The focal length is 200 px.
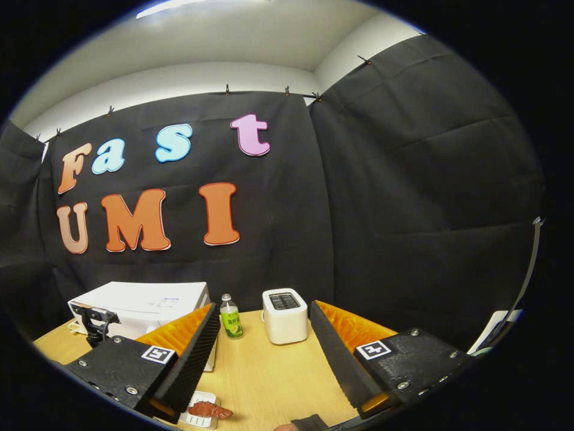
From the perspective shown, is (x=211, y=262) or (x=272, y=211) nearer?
(x=211, y=262)

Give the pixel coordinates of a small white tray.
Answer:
(194,419)

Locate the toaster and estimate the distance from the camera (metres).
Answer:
(284, 315), 0.472 metres

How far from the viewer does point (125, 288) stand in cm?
45.6

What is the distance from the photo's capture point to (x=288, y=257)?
0.871m

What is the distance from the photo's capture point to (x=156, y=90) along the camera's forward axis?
0.795m

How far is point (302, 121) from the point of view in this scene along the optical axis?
3.262 feet

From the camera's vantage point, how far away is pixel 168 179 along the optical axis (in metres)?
0.721

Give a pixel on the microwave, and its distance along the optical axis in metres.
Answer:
(146, 302), 0.363 metres

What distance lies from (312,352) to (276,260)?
1.639ft

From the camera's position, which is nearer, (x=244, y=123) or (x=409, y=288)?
(x=409, y=288)

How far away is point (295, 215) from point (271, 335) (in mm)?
597

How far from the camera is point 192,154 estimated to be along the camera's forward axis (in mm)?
765

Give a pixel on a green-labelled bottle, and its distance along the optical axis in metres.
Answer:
(230, 317), 0.511 metres

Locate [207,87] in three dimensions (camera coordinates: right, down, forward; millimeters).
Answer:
(-524, -1060, 996)

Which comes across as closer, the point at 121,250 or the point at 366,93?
the point at 121,250

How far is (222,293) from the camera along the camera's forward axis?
757mm

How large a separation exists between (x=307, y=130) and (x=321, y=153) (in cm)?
17.5

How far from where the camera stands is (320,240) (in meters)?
0.927

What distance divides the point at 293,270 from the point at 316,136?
2.821ft

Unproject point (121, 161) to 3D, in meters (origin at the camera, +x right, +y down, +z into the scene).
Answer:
(-0.801, -0.315, 0.643)
